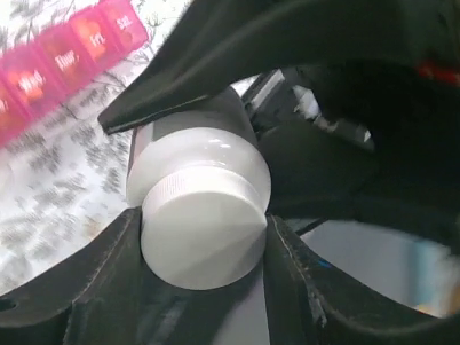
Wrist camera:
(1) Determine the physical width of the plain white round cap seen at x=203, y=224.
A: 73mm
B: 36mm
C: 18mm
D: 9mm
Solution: B
